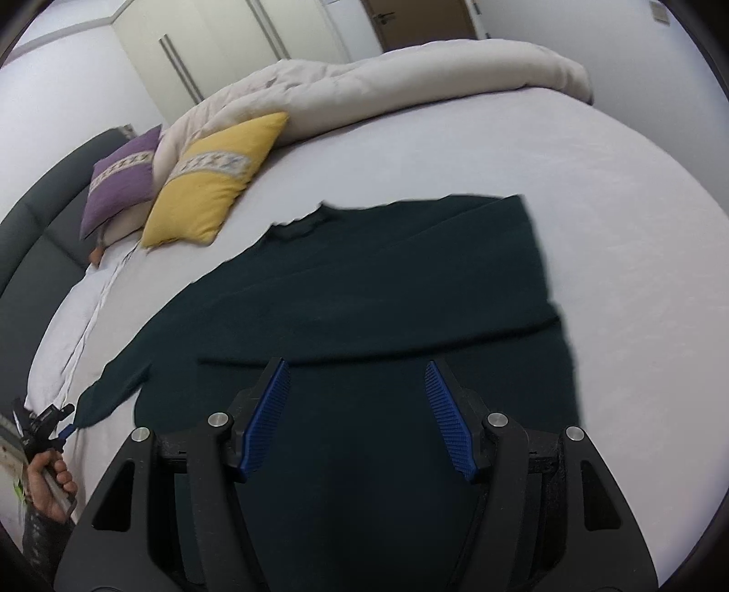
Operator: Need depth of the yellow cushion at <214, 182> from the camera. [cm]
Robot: It's about 54.1 cm away.
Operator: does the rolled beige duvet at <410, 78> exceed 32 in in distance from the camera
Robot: no
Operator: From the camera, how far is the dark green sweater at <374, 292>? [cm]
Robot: The depth is 24.7 cm.
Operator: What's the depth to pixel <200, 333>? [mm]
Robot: It's 318 mm away.
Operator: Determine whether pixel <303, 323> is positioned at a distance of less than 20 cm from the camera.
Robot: no
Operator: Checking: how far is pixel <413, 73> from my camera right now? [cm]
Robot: Roughly 47.6 cm from the viewpoint.
